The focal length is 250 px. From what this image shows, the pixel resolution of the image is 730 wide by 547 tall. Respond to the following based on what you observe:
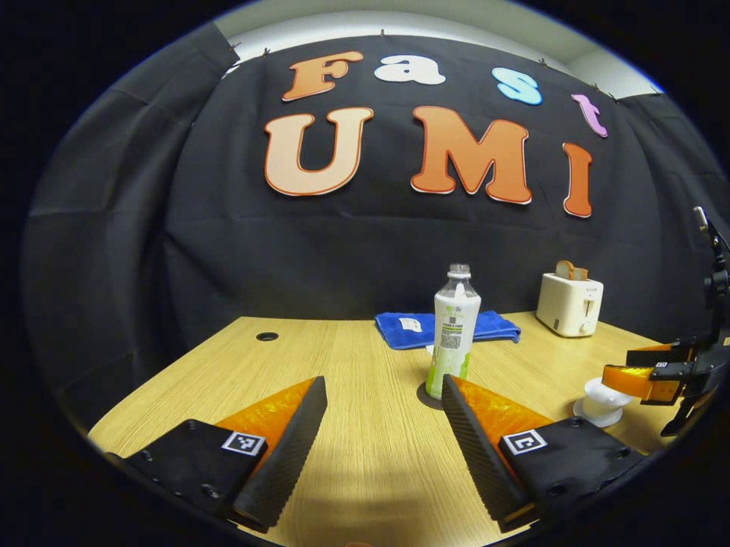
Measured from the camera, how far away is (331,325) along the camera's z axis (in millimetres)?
649

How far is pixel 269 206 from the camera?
0.609 m

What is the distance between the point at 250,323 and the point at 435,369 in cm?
54.0

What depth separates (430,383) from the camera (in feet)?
1.055

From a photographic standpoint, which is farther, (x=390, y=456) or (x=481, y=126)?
(x=481, y=126)

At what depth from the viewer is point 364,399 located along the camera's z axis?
321mm

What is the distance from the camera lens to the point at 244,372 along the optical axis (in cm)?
38.0

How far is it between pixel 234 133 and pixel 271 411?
816mm

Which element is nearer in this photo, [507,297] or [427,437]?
[427,437]

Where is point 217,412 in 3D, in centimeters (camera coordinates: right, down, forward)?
(-22.1, 22.6, 25.0)

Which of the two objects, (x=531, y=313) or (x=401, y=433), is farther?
(x=531, y=313)

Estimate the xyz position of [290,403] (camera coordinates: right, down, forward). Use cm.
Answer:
(-4.1, 7.7, 10.8)

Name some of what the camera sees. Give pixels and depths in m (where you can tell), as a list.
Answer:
- teacup (601, 403)
- round dark coaster (425, 396): 0.321 m
- water bottle (454, 334)

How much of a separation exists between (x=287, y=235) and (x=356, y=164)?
0.936ft

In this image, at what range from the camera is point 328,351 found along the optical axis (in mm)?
495

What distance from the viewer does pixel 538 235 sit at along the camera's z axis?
1.900ft

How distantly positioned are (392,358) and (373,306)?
23.9cm

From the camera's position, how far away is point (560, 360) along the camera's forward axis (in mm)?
351
